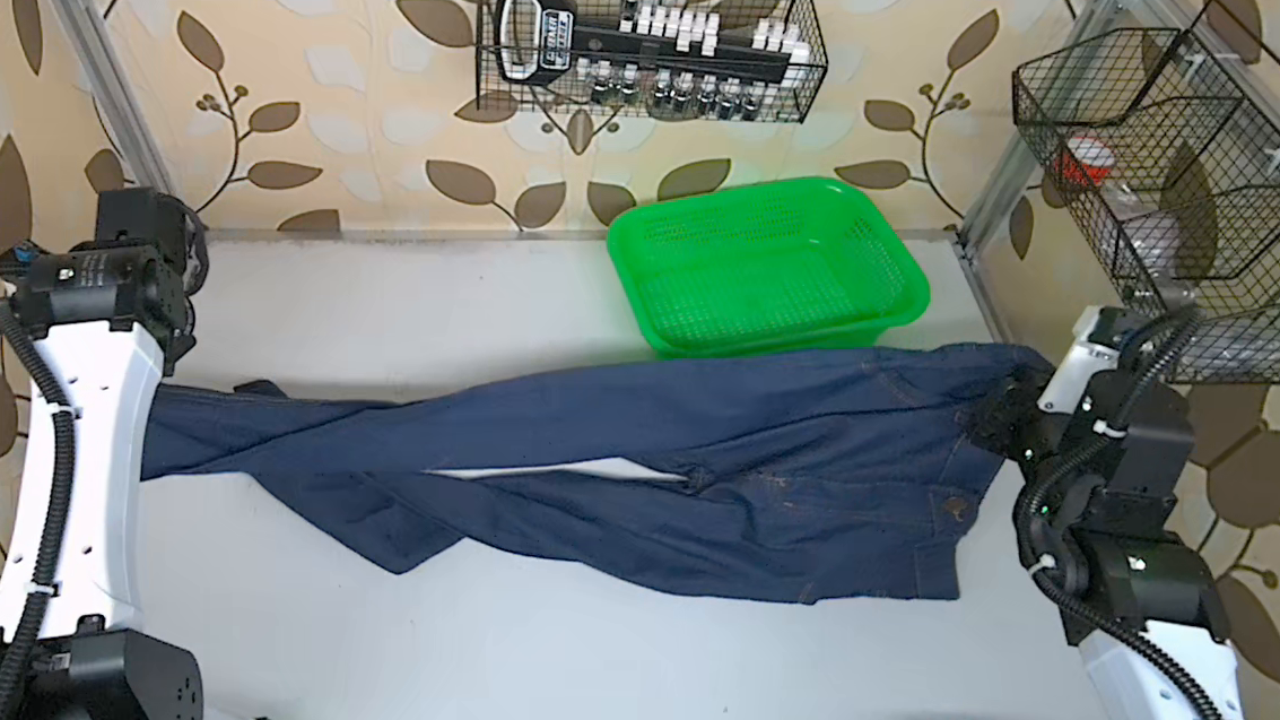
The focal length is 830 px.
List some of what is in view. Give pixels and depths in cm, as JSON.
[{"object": "red capped clear bottle", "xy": [1147, 235], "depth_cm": 81.5}]
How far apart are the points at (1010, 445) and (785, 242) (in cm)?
59.0
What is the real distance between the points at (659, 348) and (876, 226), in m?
0.38
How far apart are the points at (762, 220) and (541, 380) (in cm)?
50.5
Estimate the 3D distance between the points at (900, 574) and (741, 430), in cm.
22.0
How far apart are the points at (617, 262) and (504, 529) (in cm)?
37.3
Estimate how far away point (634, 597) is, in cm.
88.7
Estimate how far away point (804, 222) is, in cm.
119.7
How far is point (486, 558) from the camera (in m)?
0.91
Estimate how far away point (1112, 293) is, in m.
0.76
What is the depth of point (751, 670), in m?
0.87
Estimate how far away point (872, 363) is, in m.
0.79
